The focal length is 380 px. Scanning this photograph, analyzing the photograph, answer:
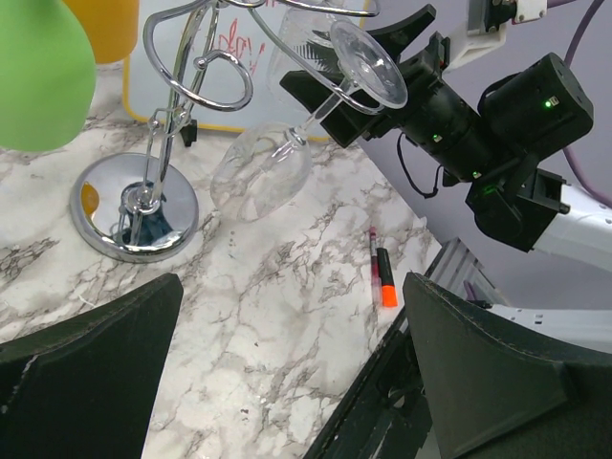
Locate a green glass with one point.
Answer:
[38, 76]

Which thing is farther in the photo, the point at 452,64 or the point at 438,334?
the point at 452,64

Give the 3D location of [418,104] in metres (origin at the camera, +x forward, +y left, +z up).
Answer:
(0.306, -0.089, 0.106)

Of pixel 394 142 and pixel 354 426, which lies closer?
pixel 354 426

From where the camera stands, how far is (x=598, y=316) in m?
0.419

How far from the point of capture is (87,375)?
0.284 feet

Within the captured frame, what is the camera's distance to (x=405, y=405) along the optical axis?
557mm

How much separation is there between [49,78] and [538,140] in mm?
357

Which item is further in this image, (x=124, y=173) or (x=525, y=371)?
(x=124, y=173)

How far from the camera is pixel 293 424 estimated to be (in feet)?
1.519

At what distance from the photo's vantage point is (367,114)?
30.6 centimetres

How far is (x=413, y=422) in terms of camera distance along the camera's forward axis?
556 millimetres

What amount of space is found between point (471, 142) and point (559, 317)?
26.4cm

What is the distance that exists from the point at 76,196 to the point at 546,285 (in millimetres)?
828

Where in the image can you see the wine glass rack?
(100,206)

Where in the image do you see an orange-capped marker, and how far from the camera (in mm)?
(384, 282), 632 mm

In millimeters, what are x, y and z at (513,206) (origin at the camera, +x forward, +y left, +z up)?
(340, -186, 26)

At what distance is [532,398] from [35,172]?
0.515 m

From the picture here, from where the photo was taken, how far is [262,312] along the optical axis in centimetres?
50.5

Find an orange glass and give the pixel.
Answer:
[100, 24]

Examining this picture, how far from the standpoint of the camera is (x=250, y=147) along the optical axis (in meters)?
0.303
